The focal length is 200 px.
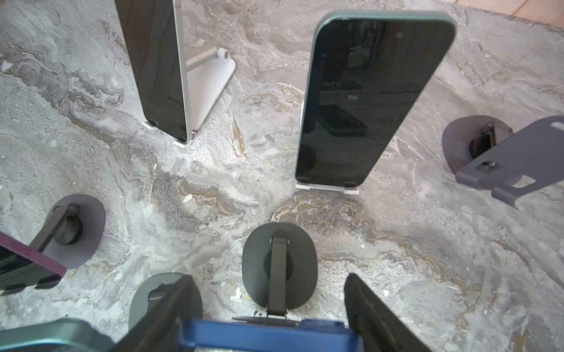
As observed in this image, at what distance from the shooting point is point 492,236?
0.677 ft

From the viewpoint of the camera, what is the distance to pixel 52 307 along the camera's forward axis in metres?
0.226

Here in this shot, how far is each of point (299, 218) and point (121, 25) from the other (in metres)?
0.254

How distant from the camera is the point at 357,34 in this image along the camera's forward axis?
103mm

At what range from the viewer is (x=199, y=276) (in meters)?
0.221

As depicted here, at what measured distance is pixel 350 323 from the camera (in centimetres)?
8.9

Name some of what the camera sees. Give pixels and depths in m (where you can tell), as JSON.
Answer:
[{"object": "silver-edged phone", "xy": [159, 67], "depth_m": 0.195}, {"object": "blue phone", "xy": [262, 333], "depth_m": 0.073}, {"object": "empty grey stand", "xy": [513, 152]}]

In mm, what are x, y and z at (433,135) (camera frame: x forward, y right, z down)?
(236, 199, -41)

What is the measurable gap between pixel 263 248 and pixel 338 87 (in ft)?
0.558

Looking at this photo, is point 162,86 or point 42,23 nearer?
point 162,86

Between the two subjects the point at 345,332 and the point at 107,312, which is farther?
the point at 107,312

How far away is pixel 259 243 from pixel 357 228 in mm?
112

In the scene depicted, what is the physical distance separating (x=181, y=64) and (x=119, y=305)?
0.252 metres

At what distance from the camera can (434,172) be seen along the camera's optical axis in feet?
0.742

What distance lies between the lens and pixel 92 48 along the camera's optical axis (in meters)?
0.315

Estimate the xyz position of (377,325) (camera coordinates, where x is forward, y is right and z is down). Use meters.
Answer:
(0.069, 0.038, 0.050)

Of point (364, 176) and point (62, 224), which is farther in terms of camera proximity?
point (62, 224)

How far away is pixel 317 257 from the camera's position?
21.6 cm
